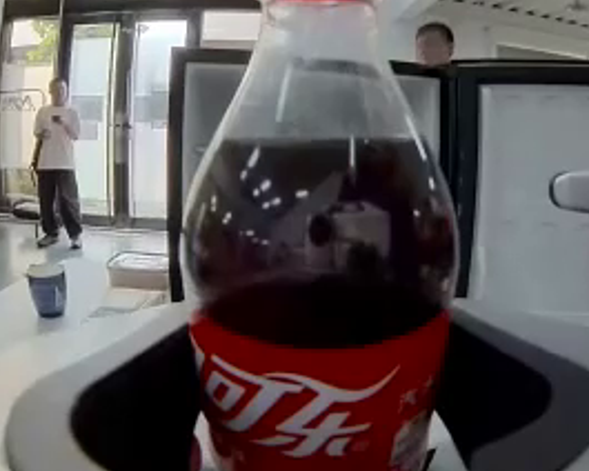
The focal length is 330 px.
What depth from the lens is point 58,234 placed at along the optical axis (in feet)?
10.097

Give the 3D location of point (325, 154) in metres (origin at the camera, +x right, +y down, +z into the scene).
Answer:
(0.006, -0.016, 0.066)

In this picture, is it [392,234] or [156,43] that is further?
[156,43]

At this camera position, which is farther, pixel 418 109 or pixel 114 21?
pixel 114 21

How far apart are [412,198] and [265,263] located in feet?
0.112

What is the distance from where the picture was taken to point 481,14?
2768 millimetres

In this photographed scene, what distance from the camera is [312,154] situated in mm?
67

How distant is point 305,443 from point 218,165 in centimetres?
7.1

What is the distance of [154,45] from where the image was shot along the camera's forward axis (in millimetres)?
3054

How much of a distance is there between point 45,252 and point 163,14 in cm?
266.9

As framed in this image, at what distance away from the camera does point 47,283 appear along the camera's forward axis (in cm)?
59.2

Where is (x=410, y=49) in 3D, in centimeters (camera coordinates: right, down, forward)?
(116.9, -180.5, 286.0)

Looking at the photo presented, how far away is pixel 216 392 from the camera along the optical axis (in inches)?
3.47

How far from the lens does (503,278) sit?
0.456 meters

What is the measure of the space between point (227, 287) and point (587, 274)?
0.555 m

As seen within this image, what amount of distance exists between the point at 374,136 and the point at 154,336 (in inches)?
2.84

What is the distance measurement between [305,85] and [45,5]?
183.19 inches

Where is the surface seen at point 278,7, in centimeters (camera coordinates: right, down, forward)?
(-0.4, -5.3, 6.7)

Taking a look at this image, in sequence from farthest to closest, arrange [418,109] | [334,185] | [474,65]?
[418,109], [474,65], [334,185]

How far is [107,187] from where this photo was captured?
3.532 m

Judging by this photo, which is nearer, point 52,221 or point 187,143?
point 187,143

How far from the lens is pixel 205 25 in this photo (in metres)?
3.006

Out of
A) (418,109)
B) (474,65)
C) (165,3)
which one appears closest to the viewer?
(474,65)
